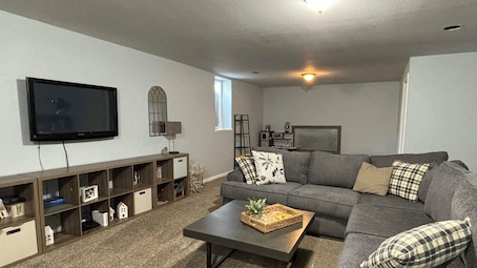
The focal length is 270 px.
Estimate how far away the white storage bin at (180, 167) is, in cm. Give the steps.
Endpoints: (180, 156), (180, 178)
Actual span: about 34.4 cm
Span in pixels = 178 - 156 = 22 px
Distance from the camera = focal length * actual span / span in pixels = 270 * 34.4 / 22 = 422.2 cm
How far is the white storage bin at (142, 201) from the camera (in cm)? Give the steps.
Endpoints: (142, 189), (142, 213)
Actual span: about 31.8 cm
Span in pixels = 213 - 189 = 24 px
Distance from the camera = focal length * actual span / span in pixels = 270 * 31.8 / 24 = 357.8 cm
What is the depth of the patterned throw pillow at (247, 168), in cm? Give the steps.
Endpoints: (242, 155), (249, 184)
Actual span: about 39.9 cm
Span in pixels = sqrt((249 - 242)^2 + (184 - 155)^2) = 30 px
Distance from the camera = focal length * actual span / span in pixels = 270 * 39.9 / 30 = 359.1 cm
